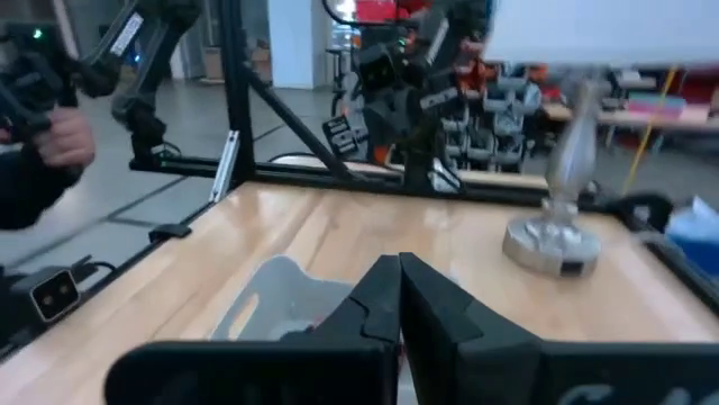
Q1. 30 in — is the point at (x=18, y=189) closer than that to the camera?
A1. yes

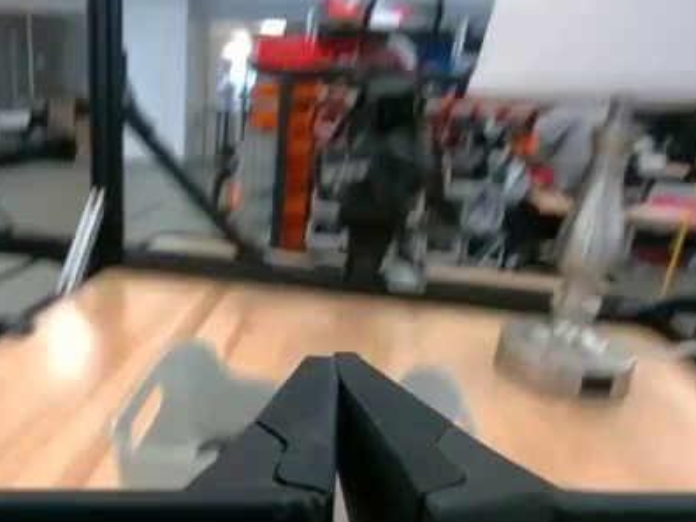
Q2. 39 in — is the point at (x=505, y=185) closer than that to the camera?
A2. no

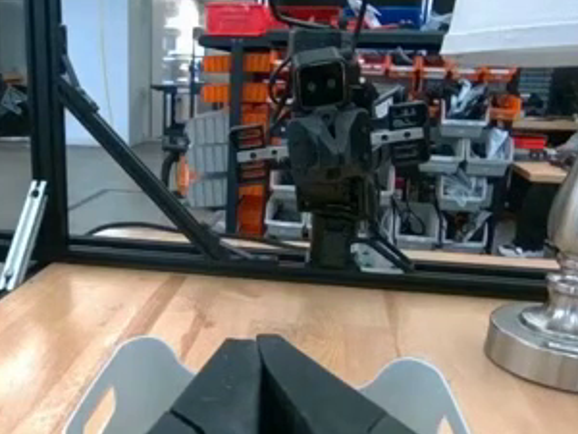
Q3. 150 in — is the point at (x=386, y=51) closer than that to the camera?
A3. yes

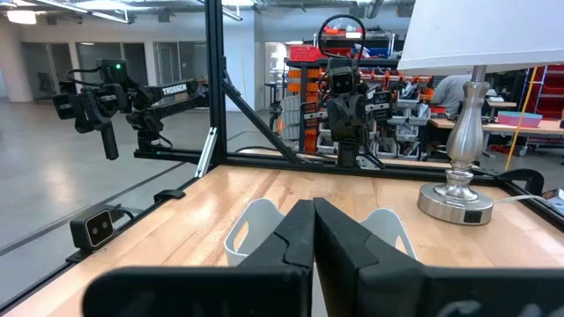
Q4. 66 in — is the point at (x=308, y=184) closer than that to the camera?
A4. yes

